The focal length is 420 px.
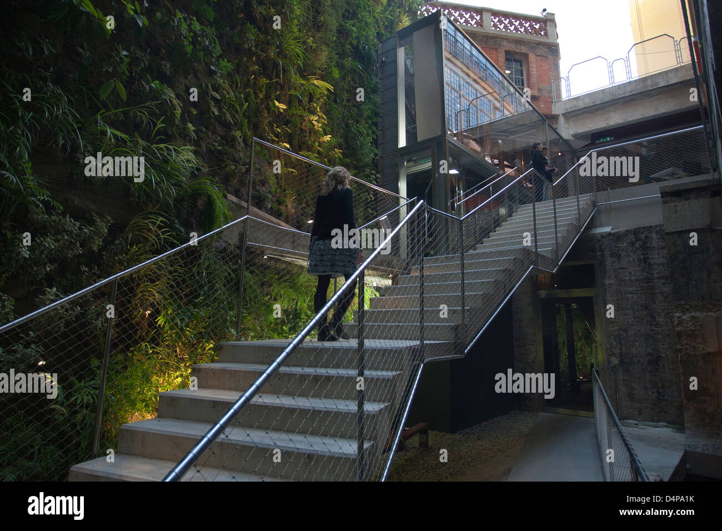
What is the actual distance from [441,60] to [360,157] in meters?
2.21

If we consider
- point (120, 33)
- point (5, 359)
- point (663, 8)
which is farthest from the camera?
point (663, 8)

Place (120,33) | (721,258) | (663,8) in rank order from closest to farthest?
(120,33)
(721,258)
(663,8)

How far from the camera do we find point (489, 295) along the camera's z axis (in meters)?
3.87

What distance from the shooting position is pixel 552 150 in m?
10.8

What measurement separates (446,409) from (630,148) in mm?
5770

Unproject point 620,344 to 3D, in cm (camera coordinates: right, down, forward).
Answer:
(390, 119, 629)

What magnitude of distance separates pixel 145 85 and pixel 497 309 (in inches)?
161

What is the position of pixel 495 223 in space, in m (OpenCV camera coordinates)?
(2.18, -0.69, 6.78)

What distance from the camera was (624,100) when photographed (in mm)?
11359

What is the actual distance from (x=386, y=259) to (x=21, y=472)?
409 centimetres

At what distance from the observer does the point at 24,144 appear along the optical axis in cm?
308

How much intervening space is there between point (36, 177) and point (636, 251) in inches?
291

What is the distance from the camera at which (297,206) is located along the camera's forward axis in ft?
19.2

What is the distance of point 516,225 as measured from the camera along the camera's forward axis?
6516 mm

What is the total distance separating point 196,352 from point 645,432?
5.89m

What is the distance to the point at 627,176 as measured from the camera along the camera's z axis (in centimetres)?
796

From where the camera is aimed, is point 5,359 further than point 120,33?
No

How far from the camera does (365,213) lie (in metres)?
6.30

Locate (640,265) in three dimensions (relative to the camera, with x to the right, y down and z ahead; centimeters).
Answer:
(421, 0, 630)

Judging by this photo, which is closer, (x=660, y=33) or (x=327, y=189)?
(x=327, y=189)

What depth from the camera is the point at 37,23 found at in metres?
3.36
